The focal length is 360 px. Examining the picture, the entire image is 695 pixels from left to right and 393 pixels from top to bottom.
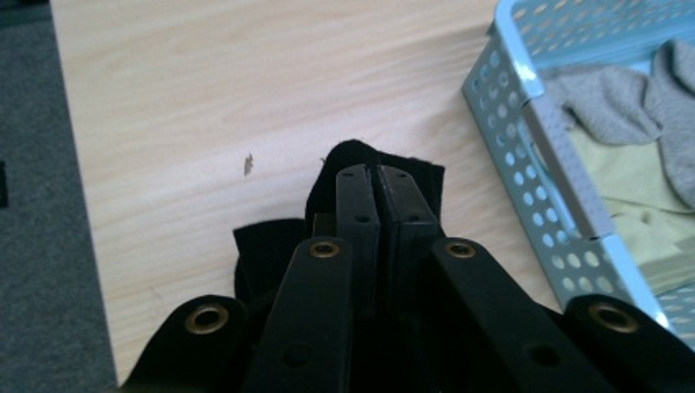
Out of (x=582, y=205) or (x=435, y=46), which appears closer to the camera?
(x=582, y=205)

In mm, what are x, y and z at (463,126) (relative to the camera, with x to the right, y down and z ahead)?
(90, -54, 276)

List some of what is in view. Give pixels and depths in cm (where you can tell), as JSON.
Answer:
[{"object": "black cloth", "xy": [420, 177]}, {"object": "basket", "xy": [533, 121], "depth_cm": 19.4}]

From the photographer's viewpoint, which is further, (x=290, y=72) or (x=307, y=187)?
(x=290, y=72)

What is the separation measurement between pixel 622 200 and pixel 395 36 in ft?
0.704

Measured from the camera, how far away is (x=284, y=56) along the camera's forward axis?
280 mm

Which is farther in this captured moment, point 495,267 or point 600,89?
point 600,89

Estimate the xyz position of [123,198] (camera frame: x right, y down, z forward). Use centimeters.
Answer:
(-15.3, 0.1, 24.2)

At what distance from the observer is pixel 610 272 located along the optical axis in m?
0.178

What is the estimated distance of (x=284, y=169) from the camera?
25.6 cm

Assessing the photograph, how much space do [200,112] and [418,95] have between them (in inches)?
6.56

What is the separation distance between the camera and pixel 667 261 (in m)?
0.249

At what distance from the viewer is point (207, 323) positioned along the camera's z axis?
0.063 meters

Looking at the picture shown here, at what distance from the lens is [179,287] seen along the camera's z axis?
0.231 meters

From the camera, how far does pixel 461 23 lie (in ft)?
0.987

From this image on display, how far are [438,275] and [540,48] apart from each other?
0.884ft

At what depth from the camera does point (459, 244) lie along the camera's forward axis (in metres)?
0.079

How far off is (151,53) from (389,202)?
26.6 cm
